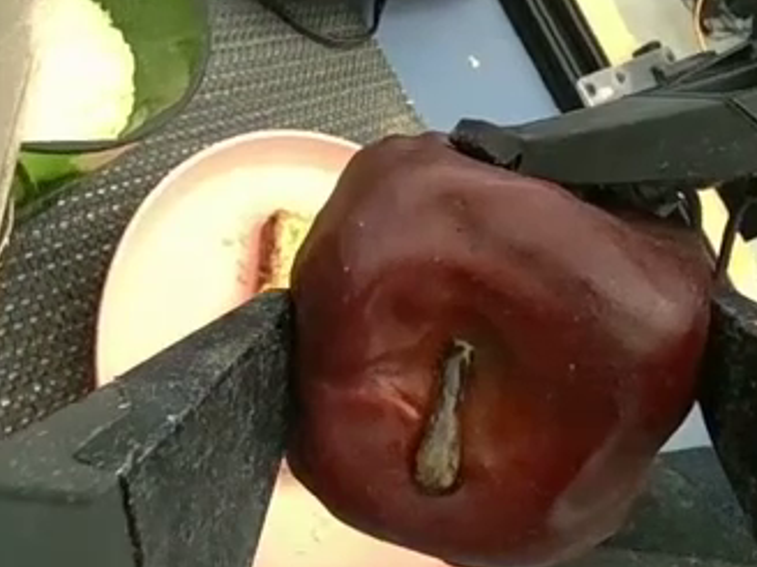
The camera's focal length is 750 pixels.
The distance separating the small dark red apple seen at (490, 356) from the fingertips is 17 millimeters.
